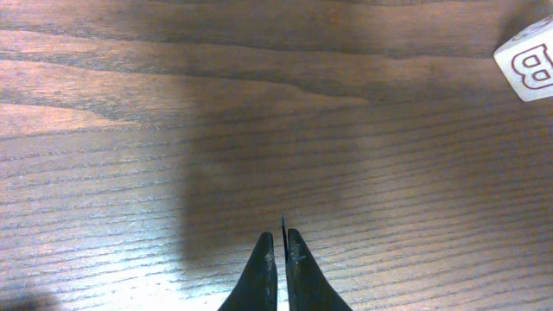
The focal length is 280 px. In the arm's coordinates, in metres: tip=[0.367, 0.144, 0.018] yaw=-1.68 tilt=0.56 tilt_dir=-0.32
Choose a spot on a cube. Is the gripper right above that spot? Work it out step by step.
Cube: pixel (523, 56)
Where the gripper would land: (266, 242)
Error right in the image: about 0.116 m
Error up in the image: about 0.083 m
Image right, in the arm's axes = (cos(yaw), sin(yaw)) = (cos(-1.68), sin(-1.68)) = (-0.109, -0.994)
Image up, in the arm's axes = (-sin(yaw), cos(yaw)) = (0.994, -0.109)
Move = error right * image right + error up * image up = 0.116 * (-0.109, -0.994) + 0.083 * (0.994, -0.109) = (0.070, -0.124) m
Target = tip + move = (0.367, 0.144) + (0.070, -0.124) = (0.437, 0.020) m
Length of the move = sqrt(0.070^2 + (-0.124)^2) = 0.142 m
Lined up (within 0.02 m)? 0.142 >= 0.02, so no
